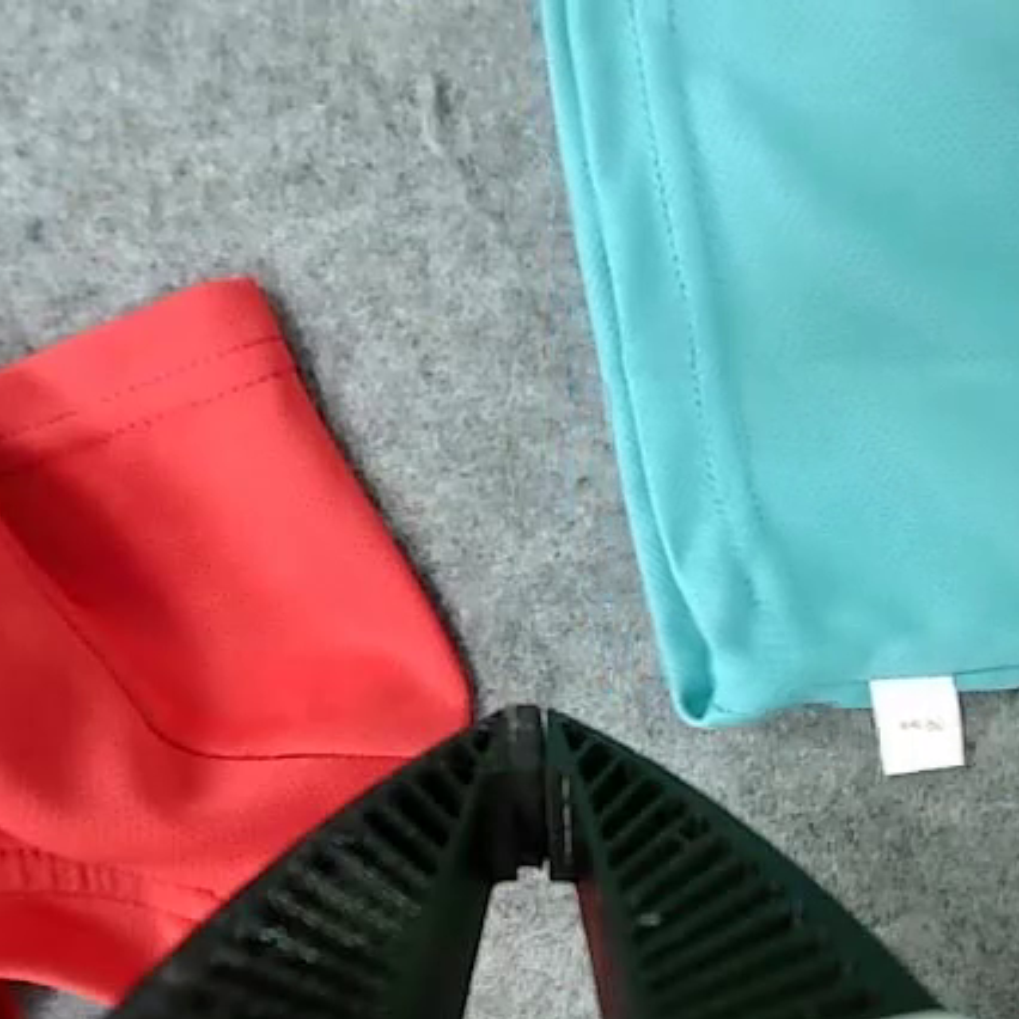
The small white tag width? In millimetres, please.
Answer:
16
